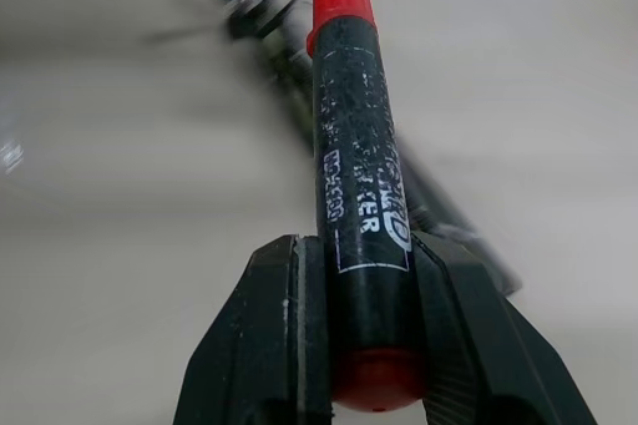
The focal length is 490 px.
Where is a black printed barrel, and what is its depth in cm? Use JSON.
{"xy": [378, 347], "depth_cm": 7.1}
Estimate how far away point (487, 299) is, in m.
0.068
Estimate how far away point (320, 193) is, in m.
0.097
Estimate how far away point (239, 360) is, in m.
0.062
